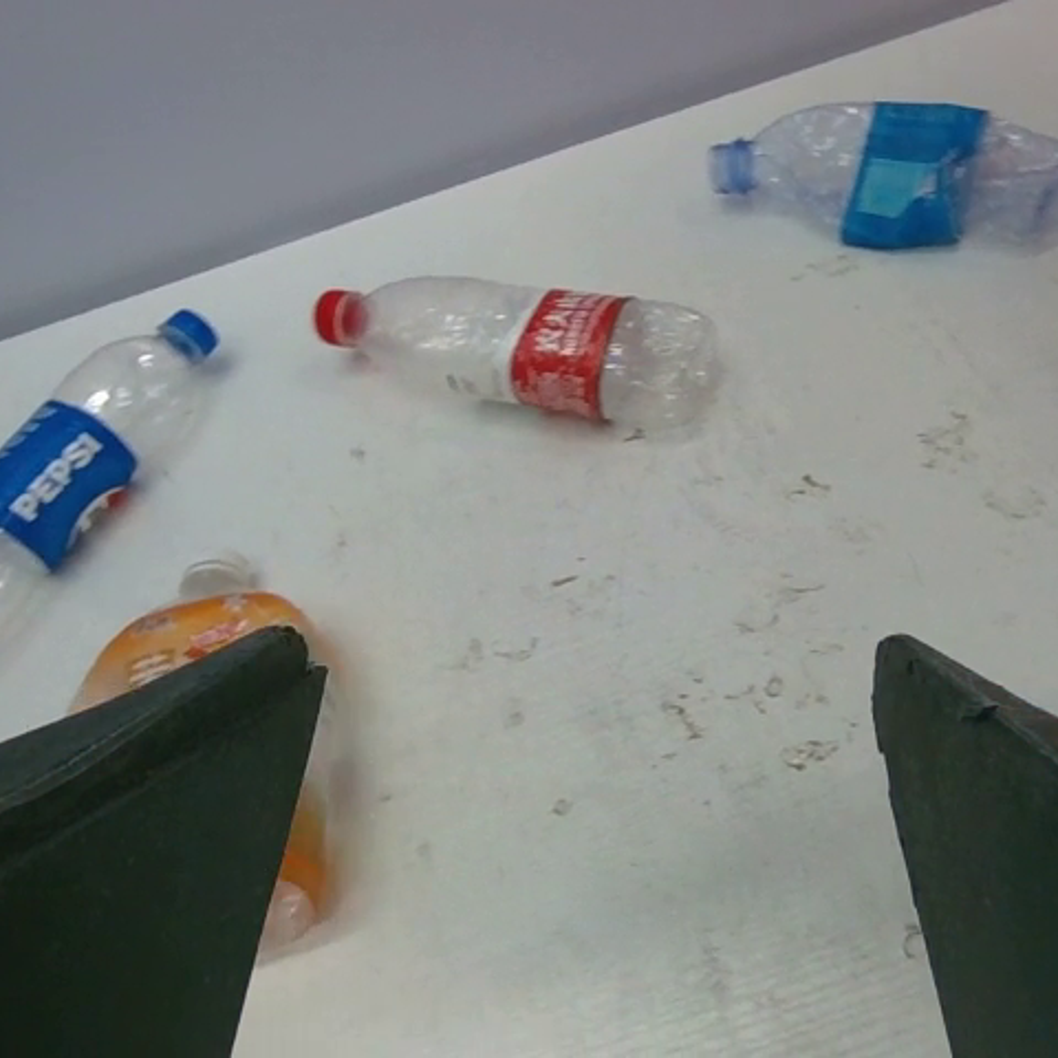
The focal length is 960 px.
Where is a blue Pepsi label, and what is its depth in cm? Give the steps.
Position in the image: (51, 483)
Edge pixels: (4, 533), (103, 426)
Size in the image = √((103 − 4)² + (533 − 426)²) = 146 px
Actual size ≈ 7.3 cm
Depth = focal length × actual size / size in the image = 960 × 7.3 / 146 = 48.0 cm
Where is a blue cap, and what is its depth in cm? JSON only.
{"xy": [188, 331], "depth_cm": 55.9}
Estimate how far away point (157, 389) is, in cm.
54.4
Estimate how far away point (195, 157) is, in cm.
61.3
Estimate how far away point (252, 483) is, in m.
0.527
